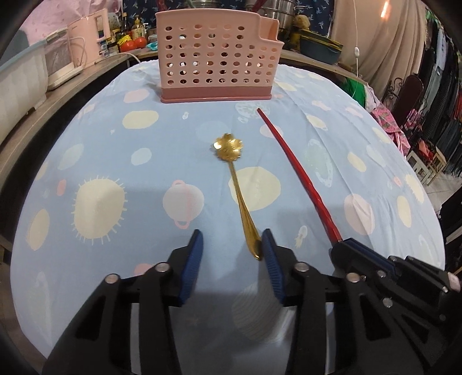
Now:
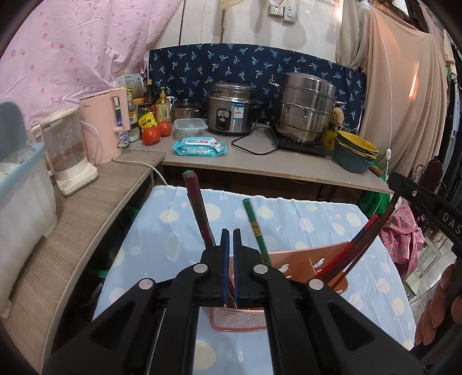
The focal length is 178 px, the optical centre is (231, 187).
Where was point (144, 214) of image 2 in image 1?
[120, 74]
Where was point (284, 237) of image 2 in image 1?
hidden
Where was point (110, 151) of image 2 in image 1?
[93, 56]
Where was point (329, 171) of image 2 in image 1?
[293, 55]
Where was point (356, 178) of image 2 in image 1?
[323, 64]
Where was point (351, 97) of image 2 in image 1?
[318, 11]
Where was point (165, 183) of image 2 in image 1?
[138, 62]
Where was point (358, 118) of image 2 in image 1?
[327, 28]
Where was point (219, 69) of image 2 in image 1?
out of view
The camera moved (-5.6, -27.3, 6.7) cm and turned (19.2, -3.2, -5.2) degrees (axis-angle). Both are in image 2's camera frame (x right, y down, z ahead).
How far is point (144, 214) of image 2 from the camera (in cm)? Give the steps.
In image 1: (120, 74)
Lens distortion: too large to triangulate
Depth ≈ 38.9 cm
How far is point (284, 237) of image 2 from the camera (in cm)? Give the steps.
In image 1: hidden, so can't triangulate
Depth ≈ 38.7 cm
